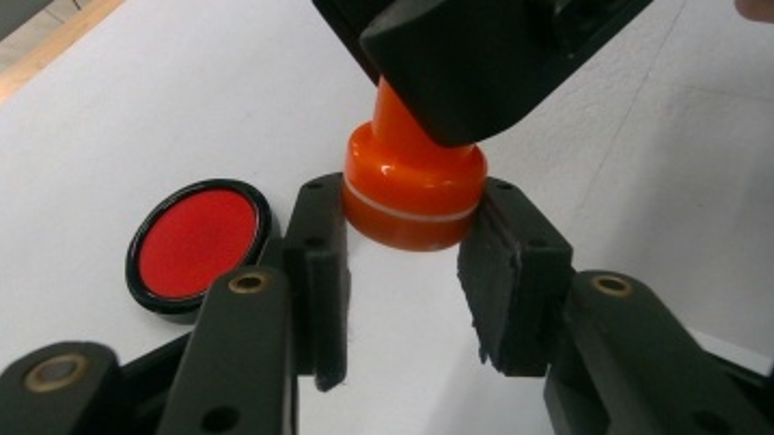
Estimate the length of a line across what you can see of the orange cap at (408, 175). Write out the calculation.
Actual span ≈ 2.5 cm
Edges: (349, 144), (473, 210)
Span in the image = √((473 − 349)² + (210 − 144)²) = 140 px
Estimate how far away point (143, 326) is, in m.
0.200
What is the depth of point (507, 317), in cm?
8.2
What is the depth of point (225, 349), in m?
0.062
